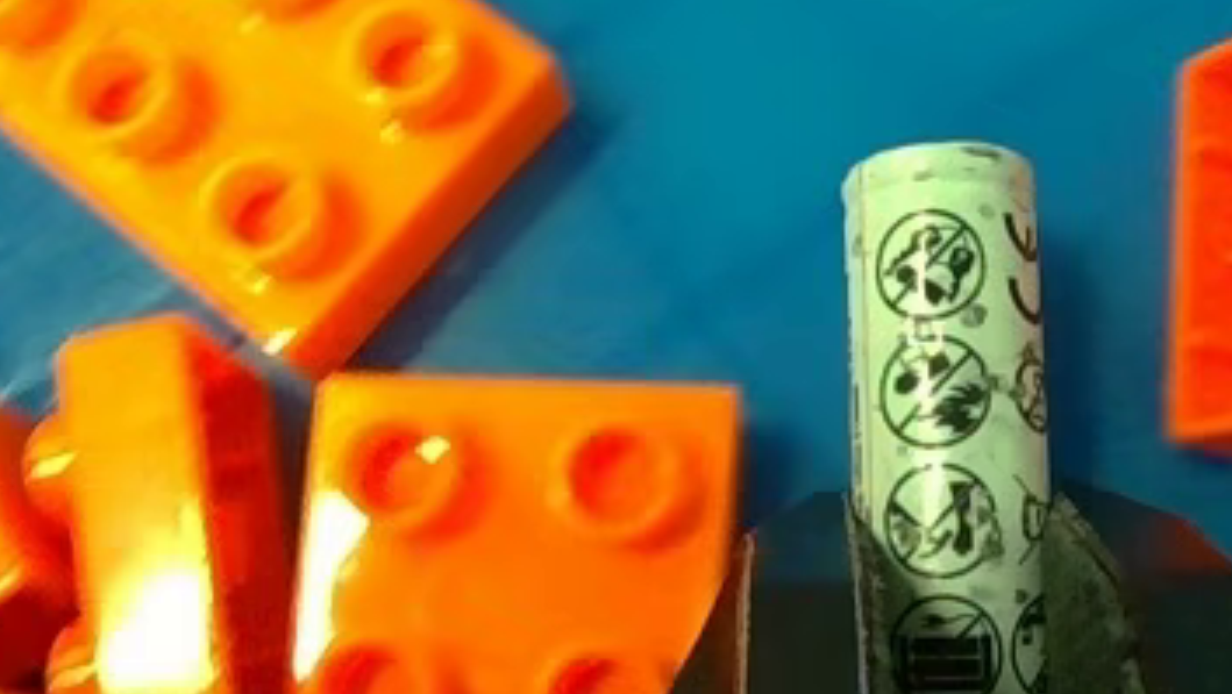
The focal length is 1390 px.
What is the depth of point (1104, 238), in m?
0.117
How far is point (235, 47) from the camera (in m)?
0.111
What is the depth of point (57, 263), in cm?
11.7
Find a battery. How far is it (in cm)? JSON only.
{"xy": [940, 217], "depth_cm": 10.1}
